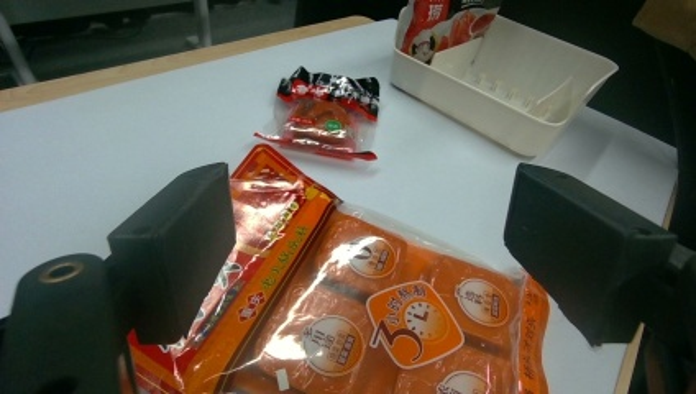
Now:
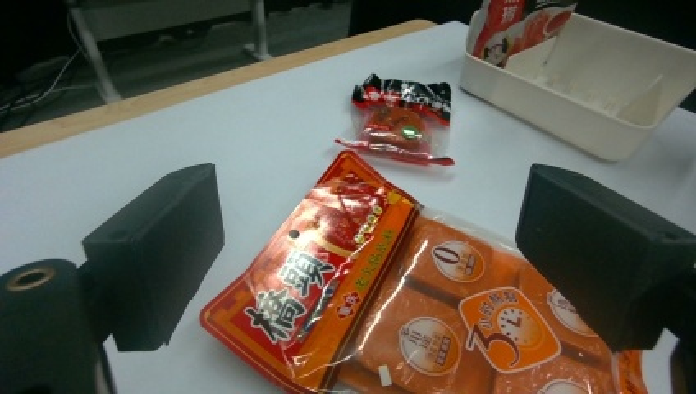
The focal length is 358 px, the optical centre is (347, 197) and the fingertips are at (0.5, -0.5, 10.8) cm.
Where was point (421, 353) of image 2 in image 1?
[322, 354]
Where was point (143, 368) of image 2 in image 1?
out of view
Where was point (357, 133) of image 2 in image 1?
[278, 127]
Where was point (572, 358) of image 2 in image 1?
[474, 349]
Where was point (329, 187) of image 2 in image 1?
[242, 183]
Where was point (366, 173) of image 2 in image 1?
[284, 167]
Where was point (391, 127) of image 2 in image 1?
[314, 121]
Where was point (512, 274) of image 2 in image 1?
[424, 268]
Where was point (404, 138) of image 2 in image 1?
[327, 133]
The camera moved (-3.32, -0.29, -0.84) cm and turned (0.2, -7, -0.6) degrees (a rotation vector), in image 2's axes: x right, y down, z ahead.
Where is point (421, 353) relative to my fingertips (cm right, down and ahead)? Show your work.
Match in image 1: (322, 354)
Lens distortion: small
With the camera's turn undone = (322, 354) rotated by (-0.2, 7, 0.6) degrees = (364, 355)
Disparity in x = 364 − 421 = -57 px
Pixels from centre = 364 − 347 = 17 px
Depth = (focal length × move right − pixels from centre × move ahead) / disparity = (358 × (-3.32) − 17 × (-0.84)) / (-57) = (-1188.56 − (-14.28)) / (-57) = -1174.28 / (-57) = 20.6 cm
Right of the camera = (x − centre x) × depth / focal length = (421 − 347) × 20.6 / 358 = 4.3 cm
Down from the camera = (y − centre y) × depth / focal length = (353 − 197) × 20.6 / 358 = 9.0 cm
Offset = (right, down, depth) − fingertips = (4.3, 9.0, 20.6) − (0.5, -0.5, 10.8) = (3.8, 9.5, 9.8) cm
Between the fingers? no
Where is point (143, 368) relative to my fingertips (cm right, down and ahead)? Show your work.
Match in image 1: out of view, so can't triangulate
Depth ≈ 20.4 cm
Right of the camera ≈ -11.8 cm
Down from the camera ≈ 9.9 cm
Offset = (right, down, depth) − fingertips = (-11.8, 9.9, 20.4) − (0.5, -0.5, 10.8) = (-12.3, 10.4, 9.6) cm
Between the fingers? no
